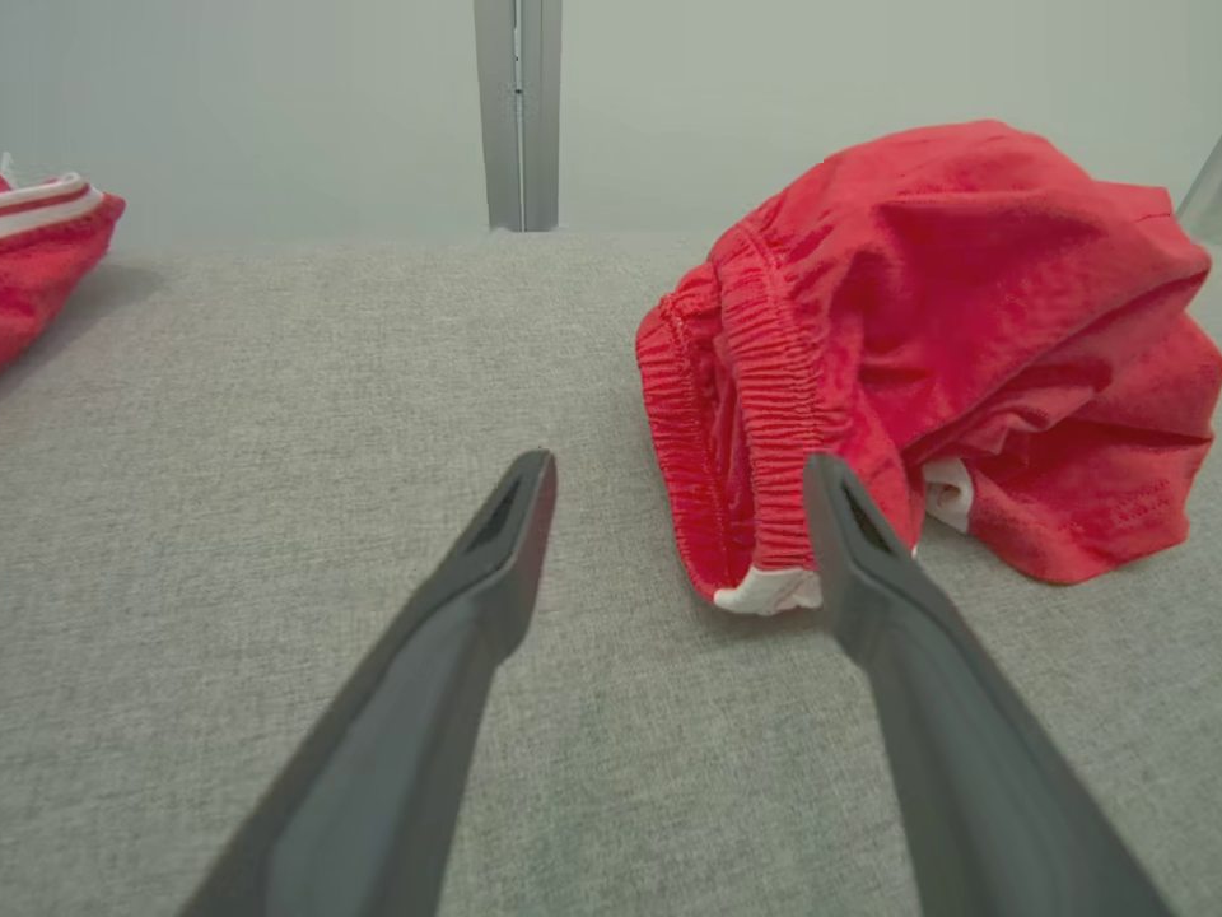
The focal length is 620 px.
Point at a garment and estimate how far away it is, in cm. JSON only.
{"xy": [941, 344], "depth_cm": 15.0}
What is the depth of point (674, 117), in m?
0.637
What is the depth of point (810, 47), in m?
0.627
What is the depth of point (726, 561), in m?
0.163
